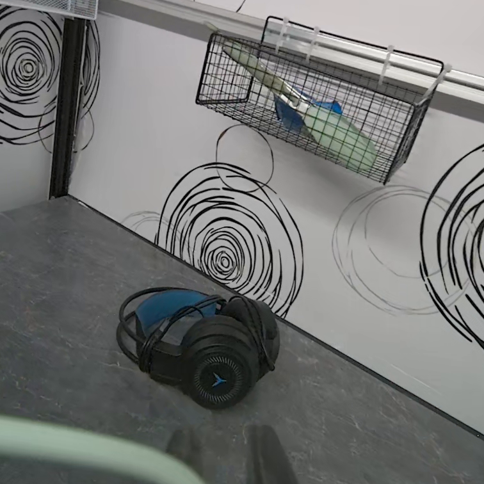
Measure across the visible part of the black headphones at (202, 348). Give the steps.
Real size ≈ 22.4 cm
Opposite edges: (116, 338), (276, 358)
Size in the image = √((276 - 116)² + (358 - 338)²) = 161 px
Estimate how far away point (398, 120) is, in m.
0.596
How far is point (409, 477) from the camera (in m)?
0.511
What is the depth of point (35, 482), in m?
0.402
